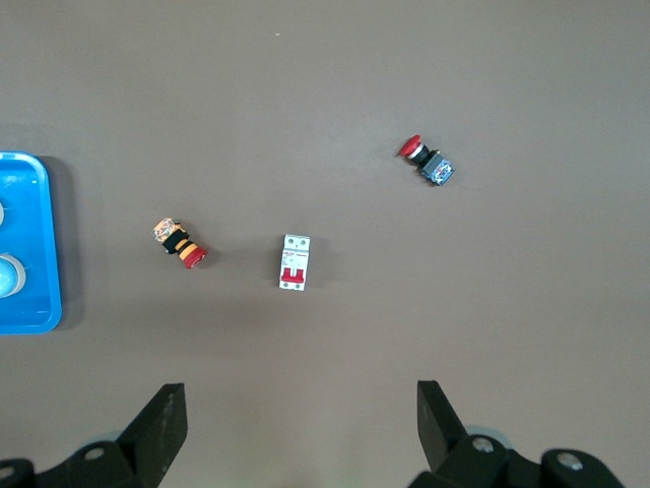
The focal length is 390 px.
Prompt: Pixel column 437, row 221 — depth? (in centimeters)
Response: 60.8 cm.

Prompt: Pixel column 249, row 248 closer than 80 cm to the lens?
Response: Yep.

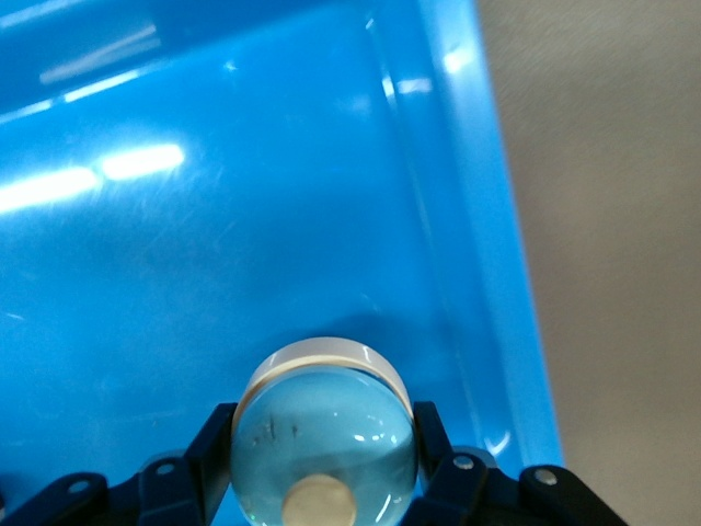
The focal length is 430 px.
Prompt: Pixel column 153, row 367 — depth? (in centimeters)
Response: 17.4 cm.

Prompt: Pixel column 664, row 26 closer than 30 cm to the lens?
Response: Yep.

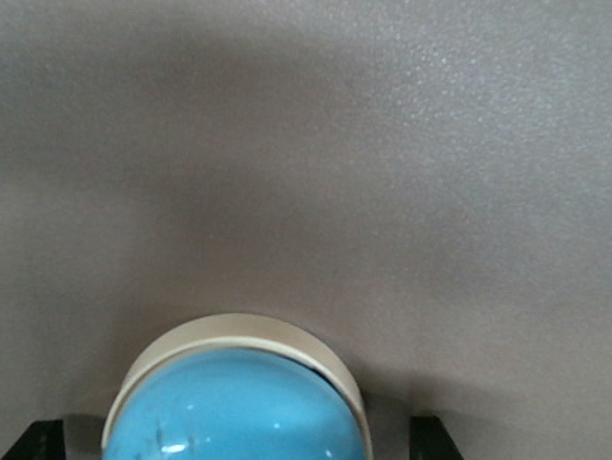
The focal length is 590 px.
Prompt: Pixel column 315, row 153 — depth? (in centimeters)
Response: 13.0 cm.

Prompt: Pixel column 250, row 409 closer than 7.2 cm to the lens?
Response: Nope.

